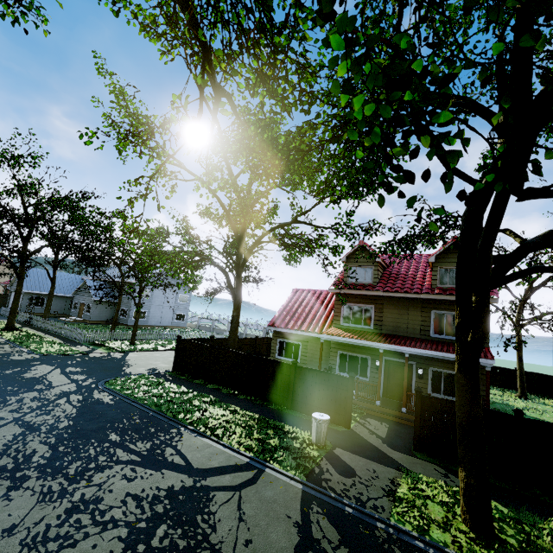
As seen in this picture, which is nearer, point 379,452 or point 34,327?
point 379,452

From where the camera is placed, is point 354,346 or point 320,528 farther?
point 354,346

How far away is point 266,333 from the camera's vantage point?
39312 millimetres

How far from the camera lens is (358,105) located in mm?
2504

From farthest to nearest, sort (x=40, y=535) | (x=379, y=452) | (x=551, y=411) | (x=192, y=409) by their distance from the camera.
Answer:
(x=551, y=411), (x=192, y=409), (x=379, y=452), (x=40, y=535)

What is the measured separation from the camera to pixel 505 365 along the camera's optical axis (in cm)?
5325

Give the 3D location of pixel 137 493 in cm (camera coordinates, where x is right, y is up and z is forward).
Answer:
(-322, -505, 643)

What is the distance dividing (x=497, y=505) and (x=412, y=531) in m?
3.23

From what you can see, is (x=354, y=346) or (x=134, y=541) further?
(x=354, y=346)

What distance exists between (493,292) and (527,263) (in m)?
2.50

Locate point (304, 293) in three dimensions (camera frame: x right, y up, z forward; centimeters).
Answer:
(234, -140, 2300)

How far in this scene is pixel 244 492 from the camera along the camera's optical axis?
22.9 ft

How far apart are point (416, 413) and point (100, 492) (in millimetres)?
10114

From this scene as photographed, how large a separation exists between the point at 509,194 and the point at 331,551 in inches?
288

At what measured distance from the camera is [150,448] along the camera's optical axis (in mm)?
8430

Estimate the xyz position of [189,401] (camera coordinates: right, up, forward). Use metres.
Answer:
(-3.91, -5.62, 12.45)

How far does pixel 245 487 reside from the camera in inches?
281

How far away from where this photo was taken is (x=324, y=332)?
642 inches

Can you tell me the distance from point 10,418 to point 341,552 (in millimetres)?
10852

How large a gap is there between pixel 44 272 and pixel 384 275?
47.9m

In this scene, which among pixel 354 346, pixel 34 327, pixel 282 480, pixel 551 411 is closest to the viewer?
pixel 282 480

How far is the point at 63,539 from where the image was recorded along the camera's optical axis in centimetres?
504

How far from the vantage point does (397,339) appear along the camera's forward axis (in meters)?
14.8
